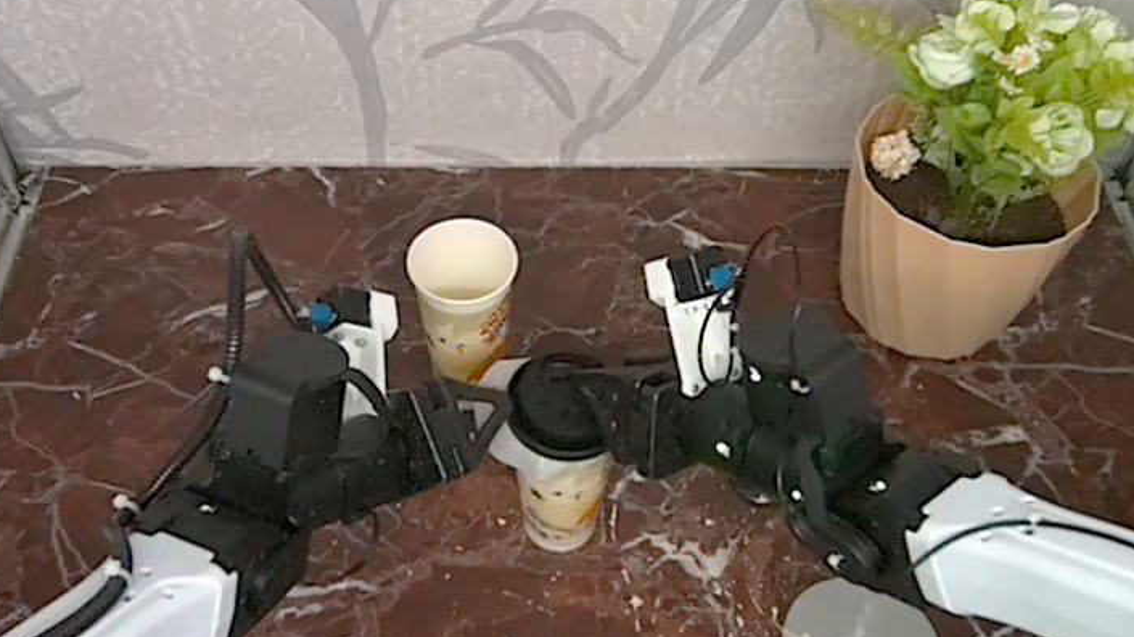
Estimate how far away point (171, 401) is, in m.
1.053
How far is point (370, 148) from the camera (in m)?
1.256
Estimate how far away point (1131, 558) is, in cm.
54.0
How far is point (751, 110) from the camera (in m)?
1.221
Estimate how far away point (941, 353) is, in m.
1.076
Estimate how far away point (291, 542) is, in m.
0.660
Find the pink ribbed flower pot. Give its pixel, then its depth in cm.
(925, 271), 97.2 cm
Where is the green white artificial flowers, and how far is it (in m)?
(1017, 89), 0.857 m
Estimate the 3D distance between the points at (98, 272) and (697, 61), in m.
0.624
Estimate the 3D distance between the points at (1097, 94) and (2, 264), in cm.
101.3
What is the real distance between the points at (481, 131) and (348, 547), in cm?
47.4
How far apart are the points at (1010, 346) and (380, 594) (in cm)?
61.3
